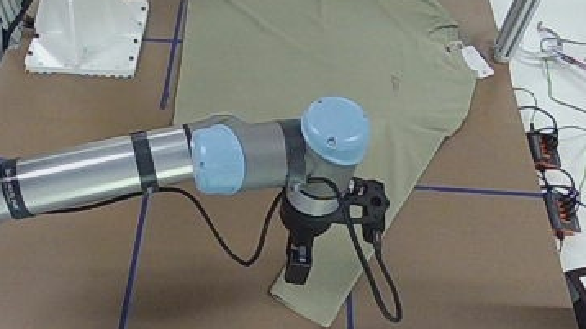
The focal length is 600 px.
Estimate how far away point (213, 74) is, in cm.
140.6
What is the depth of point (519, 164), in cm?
126.3
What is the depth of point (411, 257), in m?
1.134
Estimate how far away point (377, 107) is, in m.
1.349
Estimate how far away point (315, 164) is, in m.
0.663
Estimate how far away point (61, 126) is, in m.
1.315
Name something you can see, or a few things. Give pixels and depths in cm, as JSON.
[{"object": "olive green long-sleeve shirt", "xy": [367, 31], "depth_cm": 150.0}, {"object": "white paper clothing tag", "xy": [473, 58], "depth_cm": 143.6}, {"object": "long metal reacher stick", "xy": [552, 43], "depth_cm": 162.5}, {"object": "red electronics board", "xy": [542, 144], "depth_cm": 137.6}]
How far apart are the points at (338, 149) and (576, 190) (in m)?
0.930
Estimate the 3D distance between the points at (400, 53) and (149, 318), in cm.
87.1
